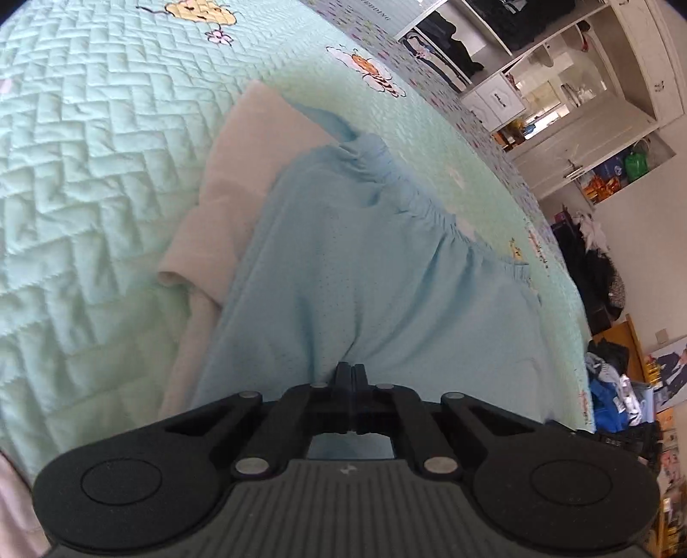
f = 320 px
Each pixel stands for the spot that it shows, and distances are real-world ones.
the spot at pixel (208, 232) distance from the spot at pixel (352, 274):
0.073 m.
the spot at pixel (576, 355) distance from viewpoint:
0.581 m.
additional distance the spot at pixel (606, 214) beyond the spot at pixel (208, 232):
1.864 m.
3D dist the spot at pixel (576, 355) to the spot at pixel (343, 61):
0.730 m.
estimated depth of the spot at pixel (343, 61):
0.357 m.
